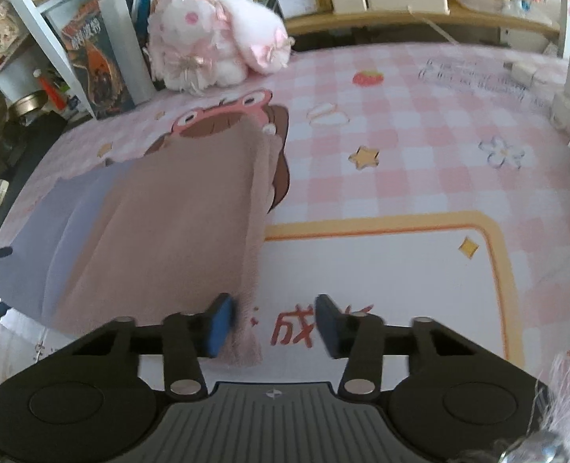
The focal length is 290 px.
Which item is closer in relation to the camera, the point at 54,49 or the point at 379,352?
the point at 379,352

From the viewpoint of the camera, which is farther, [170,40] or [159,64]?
[159,64]

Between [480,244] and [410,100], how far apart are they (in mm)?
172

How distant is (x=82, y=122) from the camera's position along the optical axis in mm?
571

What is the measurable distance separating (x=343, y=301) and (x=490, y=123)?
0.223 meters

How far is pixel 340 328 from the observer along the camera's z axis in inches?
3.64

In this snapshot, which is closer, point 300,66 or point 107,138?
point 300,66

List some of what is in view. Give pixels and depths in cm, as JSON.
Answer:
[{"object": "pinkish-brown towel", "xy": [178, 212], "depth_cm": 20.7}, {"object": "bookshelf", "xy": [57, 54], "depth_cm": 38.8}]

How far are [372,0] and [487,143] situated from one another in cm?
29.6

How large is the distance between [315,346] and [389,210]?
0.106m

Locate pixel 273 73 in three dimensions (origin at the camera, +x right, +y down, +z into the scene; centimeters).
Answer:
(-1.3, -22.0, 37.0)

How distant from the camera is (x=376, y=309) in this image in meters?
0.167

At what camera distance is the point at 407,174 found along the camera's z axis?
8.44 inches

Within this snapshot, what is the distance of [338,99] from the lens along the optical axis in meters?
0.295

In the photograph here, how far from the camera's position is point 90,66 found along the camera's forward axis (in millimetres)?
410

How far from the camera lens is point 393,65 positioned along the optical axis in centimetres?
31.0

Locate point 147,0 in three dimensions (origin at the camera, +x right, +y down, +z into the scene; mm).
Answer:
(-253, -440, 386)

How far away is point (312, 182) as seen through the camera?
23.6 centimetres
